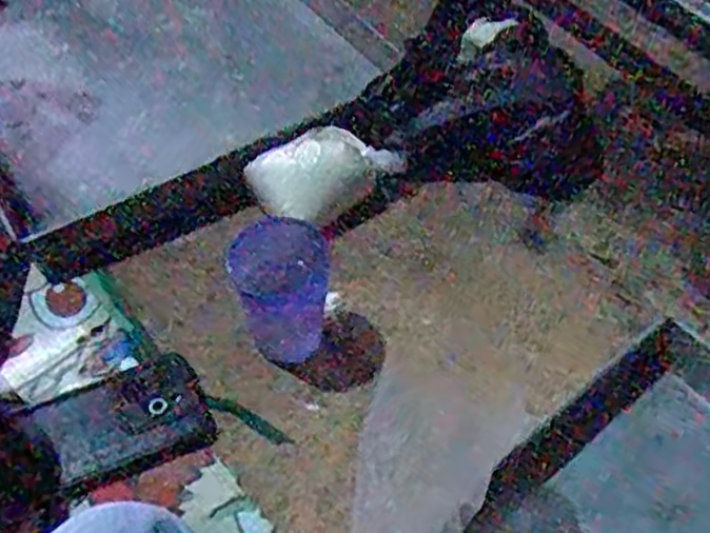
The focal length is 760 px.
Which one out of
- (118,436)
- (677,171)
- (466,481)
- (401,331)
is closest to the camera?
(466,481)

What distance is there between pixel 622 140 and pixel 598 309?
163mm

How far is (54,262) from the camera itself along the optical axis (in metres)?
0.64

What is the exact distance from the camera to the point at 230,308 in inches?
25.14

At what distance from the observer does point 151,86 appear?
31.09 inches

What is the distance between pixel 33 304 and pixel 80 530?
26.5cm

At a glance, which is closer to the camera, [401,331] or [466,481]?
[466,481]

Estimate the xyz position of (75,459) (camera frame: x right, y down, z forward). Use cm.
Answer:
(-20.2, 13.9, 54.9)

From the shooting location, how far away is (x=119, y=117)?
0.78 metres

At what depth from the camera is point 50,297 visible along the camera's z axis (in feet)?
2.09

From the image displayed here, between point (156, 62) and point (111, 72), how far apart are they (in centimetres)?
4.9

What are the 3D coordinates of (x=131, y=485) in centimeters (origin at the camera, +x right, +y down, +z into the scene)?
(-16.0, 15.6, 54.3)

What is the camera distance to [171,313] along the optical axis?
0.63m

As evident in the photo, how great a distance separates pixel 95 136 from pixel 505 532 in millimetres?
544

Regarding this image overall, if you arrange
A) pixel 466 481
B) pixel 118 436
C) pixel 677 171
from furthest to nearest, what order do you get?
pixel 677 171 → pixel 118 436 → pixel 466 481

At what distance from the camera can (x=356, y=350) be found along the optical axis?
0.62m

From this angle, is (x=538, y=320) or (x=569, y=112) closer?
(x=538, y=320)

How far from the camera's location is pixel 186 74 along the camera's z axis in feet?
2.66

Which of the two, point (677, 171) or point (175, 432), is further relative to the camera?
point (677, 171)

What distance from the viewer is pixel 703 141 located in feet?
2.27

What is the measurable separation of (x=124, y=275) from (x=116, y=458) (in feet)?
0.55

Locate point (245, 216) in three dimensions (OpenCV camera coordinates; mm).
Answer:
(-97, -45, 677)

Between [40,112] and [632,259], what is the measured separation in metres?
0.57
